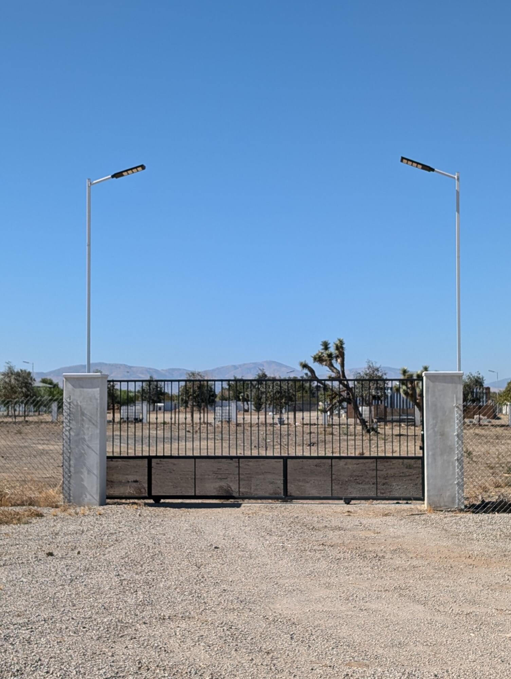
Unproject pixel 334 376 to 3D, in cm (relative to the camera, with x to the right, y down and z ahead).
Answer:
(444, 208, 4091)

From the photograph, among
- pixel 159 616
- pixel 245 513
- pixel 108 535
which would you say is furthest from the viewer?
pixel 245 513

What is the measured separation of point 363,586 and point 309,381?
258 inches

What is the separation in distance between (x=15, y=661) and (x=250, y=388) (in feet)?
31.3

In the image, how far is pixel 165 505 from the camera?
49.3ft

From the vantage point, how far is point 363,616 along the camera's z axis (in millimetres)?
7535

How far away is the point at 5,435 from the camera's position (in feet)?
129

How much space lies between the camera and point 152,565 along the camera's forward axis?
9.76 metres

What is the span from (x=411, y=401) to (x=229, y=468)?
4.65 meters

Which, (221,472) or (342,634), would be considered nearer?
(342,634)

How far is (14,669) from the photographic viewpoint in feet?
18.9

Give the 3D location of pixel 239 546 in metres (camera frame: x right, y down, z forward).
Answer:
(-0.24, 3.15, 11.14)

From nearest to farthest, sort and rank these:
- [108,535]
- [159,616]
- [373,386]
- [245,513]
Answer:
[159,616] → [108,535] → [245,513] → [373,386]

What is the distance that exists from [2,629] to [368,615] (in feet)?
11.9

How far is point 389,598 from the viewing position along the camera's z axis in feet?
27.2

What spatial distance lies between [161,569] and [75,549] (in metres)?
1.91

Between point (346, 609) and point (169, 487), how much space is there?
7.68 meters

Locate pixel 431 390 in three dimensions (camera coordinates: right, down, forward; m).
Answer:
(3.46, 1.00, 14.41)

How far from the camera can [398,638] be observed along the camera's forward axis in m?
6.78

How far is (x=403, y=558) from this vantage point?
10.5 m

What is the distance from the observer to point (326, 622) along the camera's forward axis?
7.32m

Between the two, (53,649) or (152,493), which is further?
(152,493)
